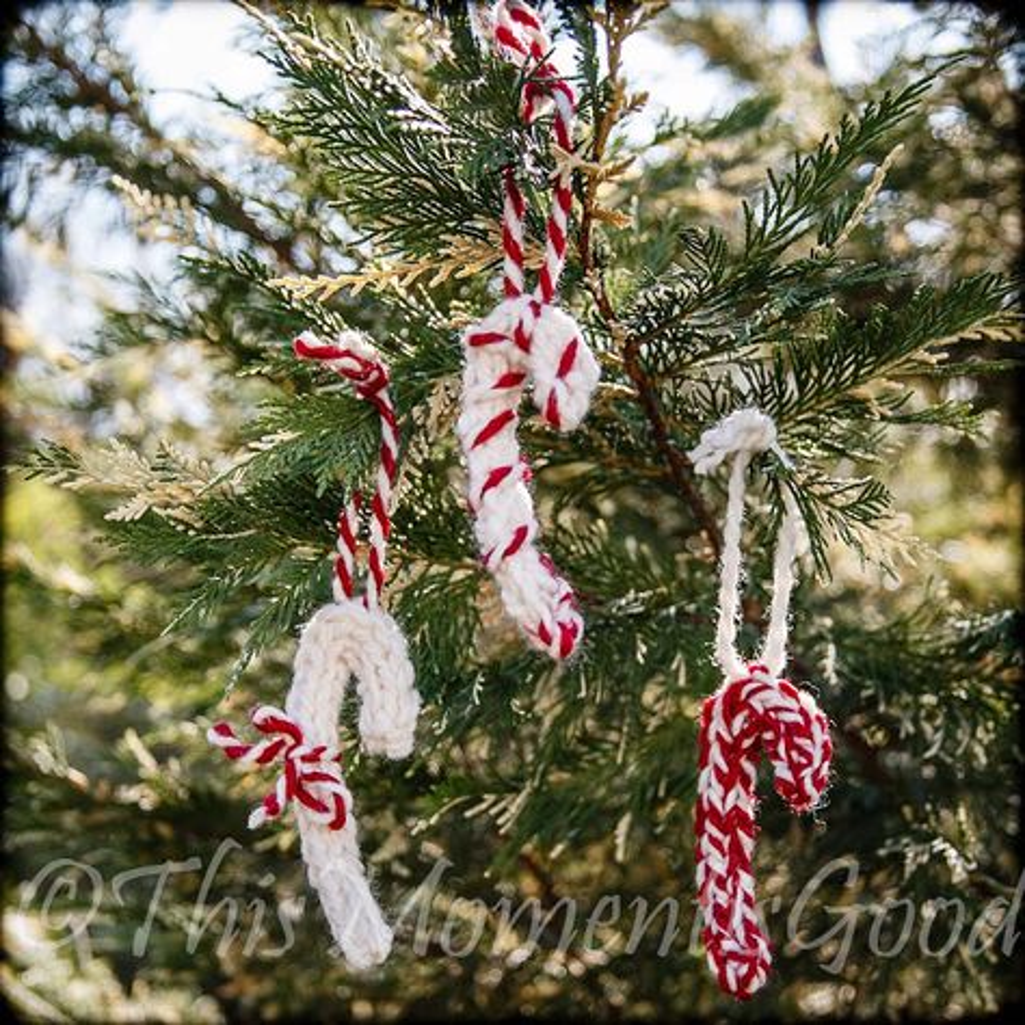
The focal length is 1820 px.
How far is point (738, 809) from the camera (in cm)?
52.6
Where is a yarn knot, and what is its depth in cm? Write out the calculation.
Location: (295, 762)
Edge pixels: (217, 723), (344, 818)
Size in the image = sqrt((344 - 217)^2 + (818 - 723)^2) = 159 px
True size ≈ 4.4 cm
Distance = focal length * true size / size in the image = 1820 * 4.4 / 159 = 50.4 cm
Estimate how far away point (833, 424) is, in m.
0.561
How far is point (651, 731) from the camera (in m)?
0.630
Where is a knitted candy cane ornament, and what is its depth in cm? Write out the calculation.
Location: (325, 690)
Edge pixels: (347, 959), (360, 336)
Size in the image = sqrt((360 - 347)^2 + (959 - 336)^2) = 623 px
True size ≈ 17.2 cm
Distance = focal length * true size / size in the image = 1820 * 17.2 / 623 = 50.2 cm
